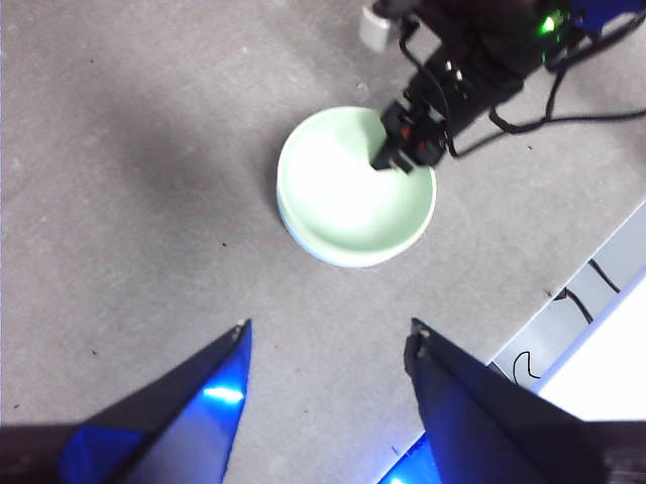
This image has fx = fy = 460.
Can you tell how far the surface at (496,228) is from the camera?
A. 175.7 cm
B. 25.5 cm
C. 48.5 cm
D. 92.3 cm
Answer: C
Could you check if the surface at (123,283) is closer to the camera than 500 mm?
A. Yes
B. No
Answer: A
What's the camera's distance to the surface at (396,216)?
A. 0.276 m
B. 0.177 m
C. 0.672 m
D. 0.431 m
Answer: D
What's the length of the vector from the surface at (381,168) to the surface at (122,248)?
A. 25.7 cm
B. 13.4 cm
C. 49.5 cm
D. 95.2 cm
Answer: A
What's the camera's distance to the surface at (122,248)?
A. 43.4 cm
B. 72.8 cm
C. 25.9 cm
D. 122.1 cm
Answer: A
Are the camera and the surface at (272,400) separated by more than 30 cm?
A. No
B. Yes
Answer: B
